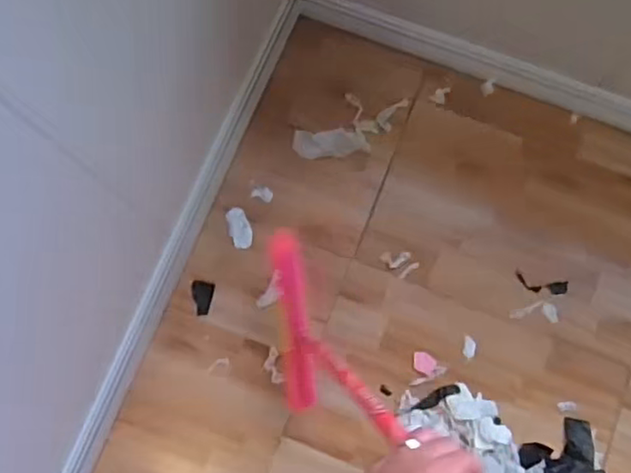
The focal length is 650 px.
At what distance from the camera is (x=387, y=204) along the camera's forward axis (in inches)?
51.58

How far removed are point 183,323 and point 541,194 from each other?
0.751 meters

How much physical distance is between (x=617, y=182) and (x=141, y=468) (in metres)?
1.098

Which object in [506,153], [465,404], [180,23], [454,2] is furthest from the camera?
[454,2]

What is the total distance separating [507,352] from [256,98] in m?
0.727

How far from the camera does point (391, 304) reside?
1.278 m

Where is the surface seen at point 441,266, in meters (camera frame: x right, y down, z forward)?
(0.251, 0.060, 1.277)

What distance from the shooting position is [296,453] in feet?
3.870

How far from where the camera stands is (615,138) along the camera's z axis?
1411 millimetres

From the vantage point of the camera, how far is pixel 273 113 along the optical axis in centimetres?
137.4

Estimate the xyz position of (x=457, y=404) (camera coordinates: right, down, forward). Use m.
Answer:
(0.264, 0.312, 1.196)

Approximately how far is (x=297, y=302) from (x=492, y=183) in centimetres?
49.9

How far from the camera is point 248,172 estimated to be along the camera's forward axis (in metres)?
1.337

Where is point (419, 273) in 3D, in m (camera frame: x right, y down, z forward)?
(0.207, 0.074, 1.276)

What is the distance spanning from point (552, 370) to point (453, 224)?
339mm

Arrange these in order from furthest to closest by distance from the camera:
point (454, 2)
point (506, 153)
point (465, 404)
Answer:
point (454, 2) → point (506, 153) → point (465, 404)

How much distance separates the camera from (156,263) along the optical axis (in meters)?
1.158

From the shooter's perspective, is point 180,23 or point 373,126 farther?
point 373,126

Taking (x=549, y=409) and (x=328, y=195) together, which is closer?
(x=549, y=409)

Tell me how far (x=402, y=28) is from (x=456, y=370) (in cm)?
82.9

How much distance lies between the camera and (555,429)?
3.870ft

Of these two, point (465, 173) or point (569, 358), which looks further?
point (465, 173)

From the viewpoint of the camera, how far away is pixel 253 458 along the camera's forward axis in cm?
119.3
